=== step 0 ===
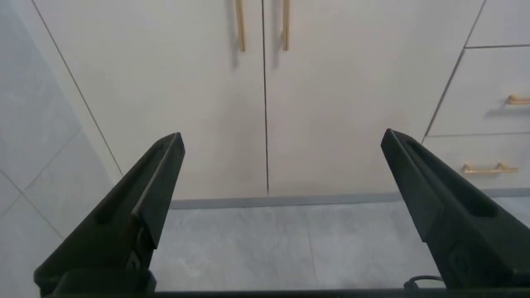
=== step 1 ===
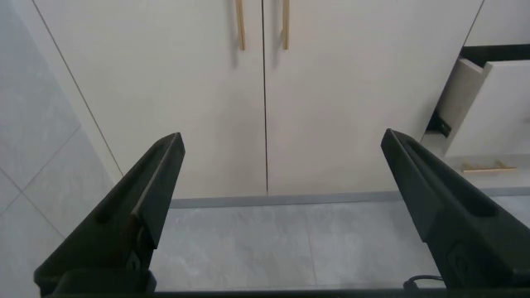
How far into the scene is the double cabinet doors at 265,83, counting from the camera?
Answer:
0.585 m
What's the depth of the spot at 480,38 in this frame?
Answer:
0.527 m
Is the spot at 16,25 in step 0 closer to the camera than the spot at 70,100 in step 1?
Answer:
Yep
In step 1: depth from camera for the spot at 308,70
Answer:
0.566 m
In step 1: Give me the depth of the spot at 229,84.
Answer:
0.584 m
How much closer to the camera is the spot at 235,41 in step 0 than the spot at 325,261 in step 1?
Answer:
0.247 m
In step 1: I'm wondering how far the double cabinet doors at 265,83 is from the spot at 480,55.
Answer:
0.450 m
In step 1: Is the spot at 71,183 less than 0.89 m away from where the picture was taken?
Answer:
Yep
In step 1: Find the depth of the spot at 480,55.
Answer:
0.553 m
